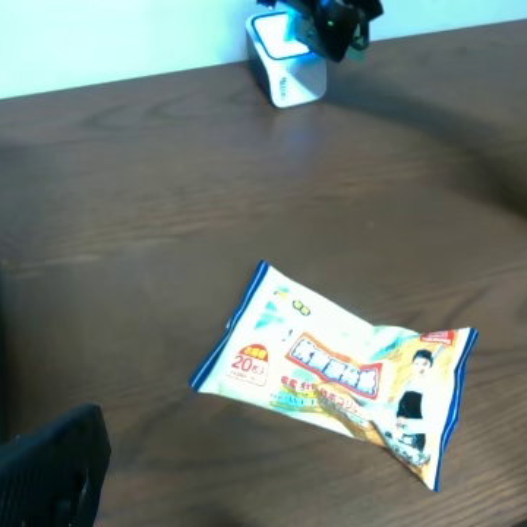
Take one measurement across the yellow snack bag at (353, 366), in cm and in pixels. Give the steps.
Actual size ≈ 21.9 cm
Opposite edges: (233, 317), (457, 410)
Apparent size = √((457 − 233)² + (410 − 317)²) = 243 px
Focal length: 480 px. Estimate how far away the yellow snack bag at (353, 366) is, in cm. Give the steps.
Depth = focal length × actual size ÷ apparent size = 480 × 21.9 ÷ 243 = 43.3 cm
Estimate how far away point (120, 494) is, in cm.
35.9
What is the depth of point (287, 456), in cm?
38.5
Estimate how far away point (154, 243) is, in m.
0.511
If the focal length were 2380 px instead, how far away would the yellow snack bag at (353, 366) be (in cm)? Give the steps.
Depth = focal length × actual size ÷ apparent size = 2380 × 21.9 ÷ 243 = 214.5 cm
